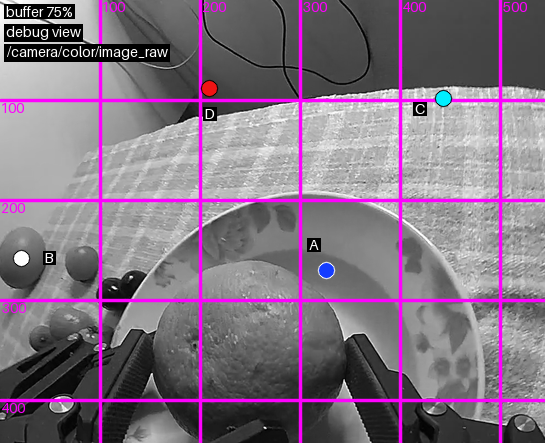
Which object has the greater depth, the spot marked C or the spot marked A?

The spot marked C

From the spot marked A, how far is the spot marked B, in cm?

35 cm

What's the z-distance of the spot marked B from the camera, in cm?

31 cm

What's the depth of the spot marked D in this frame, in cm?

64 cm

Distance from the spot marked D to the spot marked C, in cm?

54 cm

